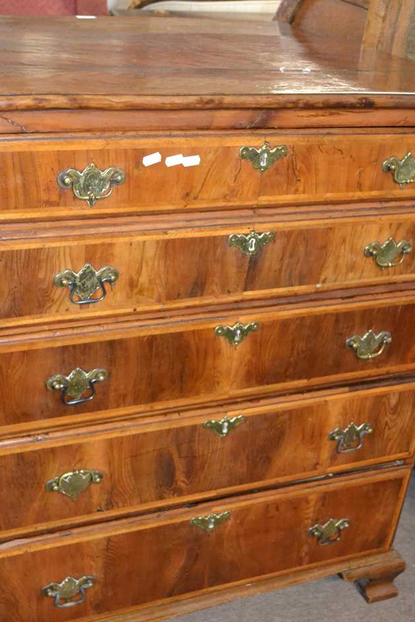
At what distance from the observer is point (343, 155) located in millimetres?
1596

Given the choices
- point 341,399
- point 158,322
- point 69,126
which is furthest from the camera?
point 341,399

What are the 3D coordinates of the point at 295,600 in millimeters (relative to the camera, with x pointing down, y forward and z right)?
(771, 2202, 236)

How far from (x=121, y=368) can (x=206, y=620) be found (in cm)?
88

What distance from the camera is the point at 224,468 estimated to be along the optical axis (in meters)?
1.80

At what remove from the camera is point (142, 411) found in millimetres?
1641

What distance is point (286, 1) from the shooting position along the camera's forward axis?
2.49m

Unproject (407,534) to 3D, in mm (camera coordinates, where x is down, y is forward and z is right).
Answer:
(674, 2519, 606)

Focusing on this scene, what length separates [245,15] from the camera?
157 inches

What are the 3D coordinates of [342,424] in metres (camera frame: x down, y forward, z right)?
(0.26, 1.91, 0.31)

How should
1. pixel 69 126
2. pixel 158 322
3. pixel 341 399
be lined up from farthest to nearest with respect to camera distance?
pixel 341 399
pixel 158 322
pixel 69 126

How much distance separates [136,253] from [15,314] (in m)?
0.24

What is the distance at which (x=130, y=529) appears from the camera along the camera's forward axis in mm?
1746

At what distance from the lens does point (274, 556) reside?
6.55 feet

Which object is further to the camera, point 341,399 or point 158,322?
point 341,399

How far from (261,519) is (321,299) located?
551 millimetres

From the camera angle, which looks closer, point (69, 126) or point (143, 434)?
point (69, 126)

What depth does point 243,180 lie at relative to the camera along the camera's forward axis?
152cm

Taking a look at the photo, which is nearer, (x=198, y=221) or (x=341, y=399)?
(x=198, y=221)

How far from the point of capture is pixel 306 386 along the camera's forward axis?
1.82 meters

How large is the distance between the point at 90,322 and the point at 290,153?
471 mm

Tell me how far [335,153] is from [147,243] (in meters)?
0.40

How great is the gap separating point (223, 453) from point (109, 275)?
1.73 feet
